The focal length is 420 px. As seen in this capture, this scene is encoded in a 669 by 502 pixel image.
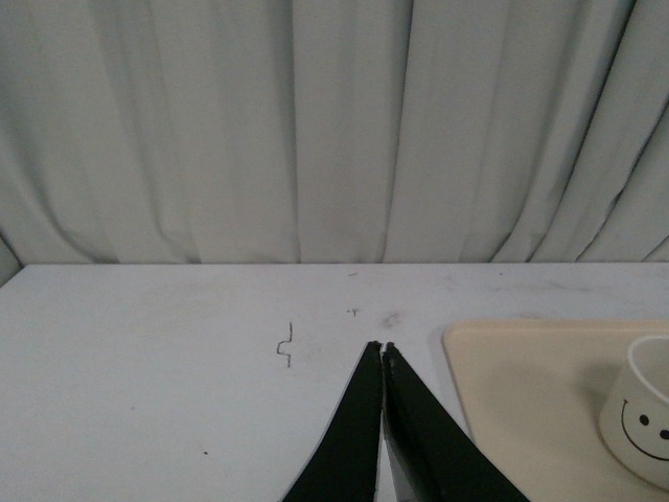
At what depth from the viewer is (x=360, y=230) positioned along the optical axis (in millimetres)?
556

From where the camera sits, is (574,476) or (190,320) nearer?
(574,476)

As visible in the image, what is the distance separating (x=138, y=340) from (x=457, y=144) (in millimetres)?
423

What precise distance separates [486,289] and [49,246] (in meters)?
0.602

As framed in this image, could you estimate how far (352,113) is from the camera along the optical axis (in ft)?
1.477

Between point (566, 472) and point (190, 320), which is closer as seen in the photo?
point (566, 472)

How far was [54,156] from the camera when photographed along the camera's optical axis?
0.489 m

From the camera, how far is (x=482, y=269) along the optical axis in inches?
23.51

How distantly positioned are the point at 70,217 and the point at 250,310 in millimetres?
274

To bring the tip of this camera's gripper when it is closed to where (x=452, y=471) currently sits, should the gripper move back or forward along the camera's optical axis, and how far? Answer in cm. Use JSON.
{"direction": "back", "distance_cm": 3.9}

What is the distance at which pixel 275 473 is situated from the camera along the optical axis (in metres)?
0.329

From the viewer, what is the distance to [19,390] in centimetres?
40.3

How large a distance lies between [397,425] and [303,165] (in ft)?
1.422

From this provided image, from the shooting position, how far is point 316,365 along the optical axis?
0.435 m

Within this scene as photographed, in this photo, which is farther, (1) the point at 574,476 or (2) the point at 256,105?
(2) the point at 256,105

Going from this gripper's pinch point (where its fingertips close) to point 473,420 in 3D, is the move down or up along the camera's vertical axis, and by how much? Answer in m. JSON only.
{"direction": "down", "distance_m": 0.126}

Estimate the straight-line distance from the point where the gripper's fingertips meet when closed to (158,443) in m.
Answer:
0.323

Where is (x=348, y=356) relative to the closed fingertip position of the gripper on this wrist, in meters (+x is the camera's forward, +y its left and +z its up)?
(0.345, -0.007, -0.085)

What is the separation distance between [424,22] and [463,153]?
14.9 centimetres

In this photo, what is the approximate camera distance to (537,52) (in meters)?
0.430

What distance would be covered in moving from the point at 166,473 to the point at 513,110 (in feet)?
1.613

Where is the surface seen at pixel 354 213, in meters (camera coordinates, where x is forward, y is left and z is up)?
(0.536, -0.027, 0.055)

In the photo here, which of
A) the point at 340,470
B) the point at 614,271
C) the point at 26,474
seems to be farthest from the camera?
the point at 614,271

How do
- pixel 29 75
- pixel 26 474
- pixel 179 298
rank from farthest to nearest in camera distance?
pixel 179 298 → pixel 29 75 → pixel 26 474

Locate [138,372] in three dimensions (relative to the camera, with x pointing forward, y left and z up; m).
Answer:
(0.423, 0.199, -0.118)

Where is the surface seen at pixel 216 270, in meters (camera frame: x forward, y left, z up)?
(0.592, 0.166, -0.019)

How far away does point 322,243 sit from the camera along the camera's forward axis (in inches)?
22.46
